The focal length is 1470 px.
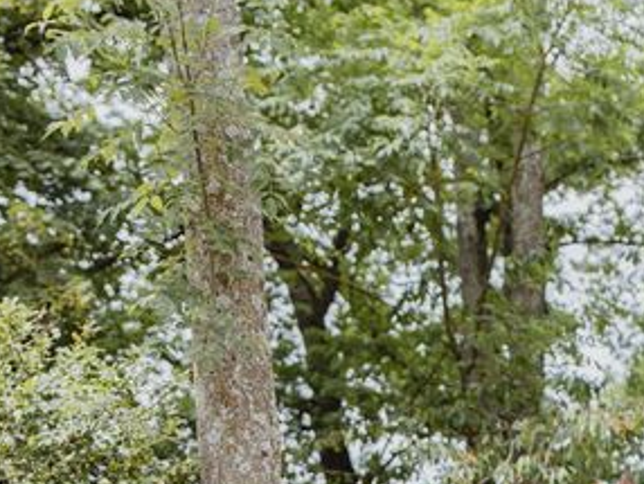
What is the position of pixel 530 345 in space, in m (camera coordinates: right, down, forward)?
(1.13, 0.56, 7.90)

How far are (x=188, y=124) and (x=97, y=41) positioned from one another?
1.34 ft

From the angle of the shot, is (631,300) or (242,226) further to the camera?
(631,300)

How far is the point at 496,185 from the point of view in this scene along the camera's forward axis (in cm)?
777

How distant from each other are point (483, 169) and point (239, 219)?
3.34 metres

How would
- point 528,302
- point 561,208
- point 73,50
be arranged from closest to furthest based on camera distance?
point 73,50
point 528,302
point 561,208

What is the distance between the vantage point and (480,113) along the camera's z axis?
26.0 ft

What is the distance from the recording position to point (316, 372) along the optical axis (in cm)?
901

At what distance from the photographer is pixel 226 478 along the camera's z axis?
4.94 m

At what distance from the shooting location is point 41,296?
7.63 m

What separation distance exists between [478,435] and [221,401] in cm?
306

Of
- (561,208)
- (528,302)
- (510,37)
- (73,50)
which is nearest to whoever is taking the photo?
(73,50)

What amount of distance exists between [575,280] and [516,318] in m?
2.71

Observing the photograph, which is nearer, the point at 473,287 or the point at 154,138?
the point at 154,138

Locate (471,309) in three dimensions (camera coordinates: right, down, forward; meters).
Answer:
(0.85, 0.38, 8.29)

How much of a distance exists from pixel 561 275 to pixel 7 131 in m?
3.88

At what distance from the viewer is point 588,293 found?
10.0 m

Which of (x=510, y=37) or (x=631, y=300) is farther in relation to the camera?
(x=631, y=300)

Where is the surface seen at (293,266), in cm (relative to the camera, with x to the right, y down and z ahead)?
(-17, 15, 898)

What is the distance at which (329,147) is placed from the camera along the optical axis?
7.75m

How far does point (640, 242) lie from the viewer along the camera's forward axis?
10558mm

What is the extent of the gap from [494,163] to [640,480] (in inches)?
89.2

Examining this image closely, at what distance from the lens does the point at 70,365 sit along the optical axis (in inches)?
237
